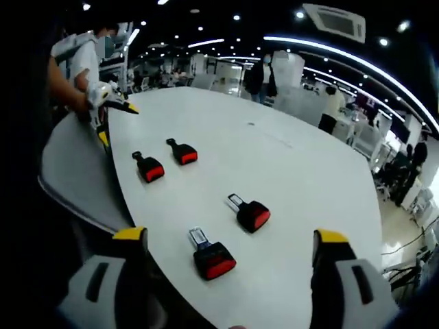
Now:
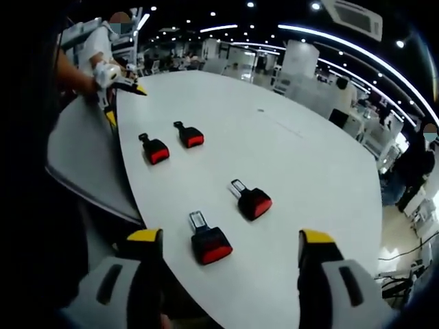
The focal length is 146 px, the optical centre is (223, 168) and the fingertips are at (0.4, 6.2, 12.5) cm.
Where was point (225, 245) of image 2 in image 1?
[228, 259]
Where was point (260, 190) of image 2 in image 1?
[258, 203]
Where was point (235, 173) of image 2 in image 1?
[231, 188]
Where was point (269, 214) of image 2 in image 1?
[268, 225]
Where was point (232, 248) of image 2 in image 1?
[235, 262]
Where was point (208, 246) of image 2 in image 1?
[211, 262]
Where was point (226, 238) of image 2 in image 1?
[229, 252]
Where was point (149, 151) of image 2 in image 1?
[144, 169]
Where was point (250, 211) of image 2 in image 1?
[250, 224]
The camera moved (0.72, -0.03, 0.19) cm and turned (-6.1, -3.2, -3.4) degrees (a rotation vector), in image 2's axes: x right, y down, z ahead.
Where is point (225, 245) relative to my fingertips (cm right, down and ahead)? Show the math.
Same point in image 1: (228, 259)
Lens distortion: too large to triangulate
Depth by eye ≈ 18.7 cm
Right of the camera ≈ 0.2 cm
Down from the camera ≈ 11.1 cm
From the fingertips = (right, down, depth) - fingertips = (0.2, 11.1, 18.7) - (0.4, 6.2, 12.5) = (-0.2, 4.9, 6.2) cm
Between the fingers? no
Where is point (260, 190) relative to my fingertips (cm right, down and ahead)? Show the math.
Same point in image 1: (258, 203)
Lens distortion: small
Corrected for the turn = (258, 203) rotated by (6.1, 3.2, 3.4) degrees = (264, 190)
Disparity in x = 264 - 260 = 4 px, too small to triangulate
Depth by eye ≈ 26.2 cm
Right of the camera ≈ 6.9 cm
Down from the camera ≈ 4.3 cm
From the fingertips = (right, down, depth) - fingertips = (6.9, 4.3, 26.2) - (0.4, 6.2, 12.5) = (6.5, -1.9, 13.7) cm
Between the fingers? no
